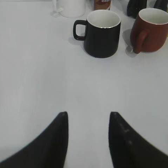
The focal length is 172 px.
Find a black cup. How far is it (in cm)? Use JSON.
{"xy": [100, 32], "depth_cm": 38.4}
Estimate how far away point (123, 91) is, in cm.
35.9
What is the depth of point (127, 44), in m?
0.47
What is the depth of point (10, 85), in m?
0.36
